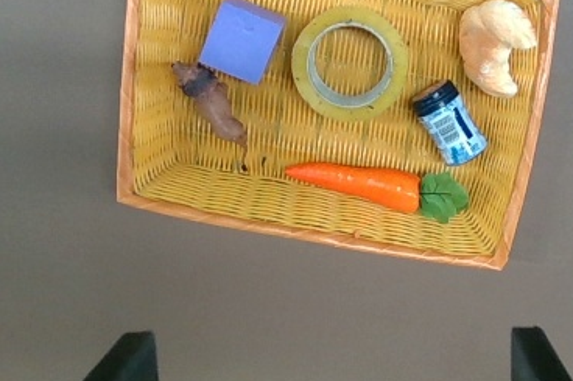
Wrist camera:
- After a 55cm push forward along its pointing axis, is the end effector still shy of the tape?
- no
